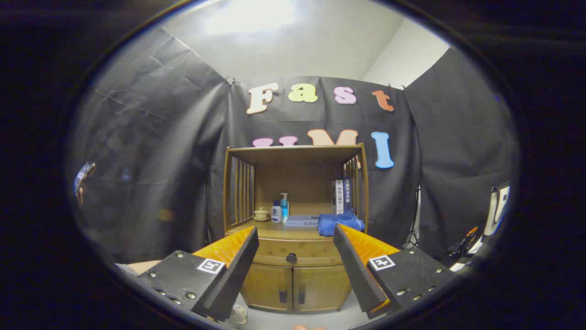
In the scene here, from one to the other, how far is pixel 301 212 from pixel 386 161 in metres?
0.73

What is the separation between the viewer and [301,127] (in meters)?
1.03

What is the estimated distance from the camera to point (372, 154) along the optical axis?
978mm

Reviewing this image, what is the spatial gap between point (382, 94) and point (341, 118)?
2.157 ft

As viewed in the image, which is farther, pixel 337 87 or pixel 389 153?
pixel 337 87

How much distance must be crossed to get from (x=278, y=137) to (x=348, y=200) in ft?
2.17

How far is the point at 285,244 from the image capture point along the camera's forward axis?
0.48 meters

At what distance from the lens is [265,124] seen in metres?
1.03

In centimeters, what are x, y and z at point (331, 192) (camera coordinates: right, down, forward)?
(20.1, 14.1, 84.7)

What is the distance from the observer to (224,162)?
3.016ft

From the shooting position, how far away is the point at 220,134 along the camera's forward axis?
0.96 metres

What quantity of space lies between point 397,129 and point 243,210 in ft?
4.36

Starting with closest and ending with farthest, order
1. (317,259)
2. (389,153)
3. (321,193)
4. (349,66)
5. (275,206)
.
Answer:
(317,259)
(275,206)
(321,193)
(389,153)
(349,66)

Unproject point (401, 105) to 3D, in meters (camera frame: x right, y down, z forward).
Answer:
(1.027, -0.744, 1.069)

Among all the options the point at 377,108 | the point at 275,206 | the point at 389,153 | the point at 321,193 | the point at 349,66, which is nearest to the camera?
the point at 275,206

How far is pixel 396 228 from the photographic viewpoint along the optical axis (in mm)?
903

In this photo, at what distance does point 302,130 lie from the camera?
1020mm

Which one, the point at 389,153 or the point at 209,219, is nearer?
the point at 209,219

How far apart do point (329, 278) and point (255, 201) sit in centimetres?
65.2

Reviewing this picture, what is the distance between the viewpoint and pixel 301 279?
43.5cm

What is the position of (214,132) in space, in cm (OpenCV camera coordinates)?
(-57.5, -30.7, 90.3)

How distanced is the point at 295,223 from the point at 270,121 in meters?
0.81

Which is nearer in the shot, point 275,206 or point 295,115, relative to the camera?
point 275,206
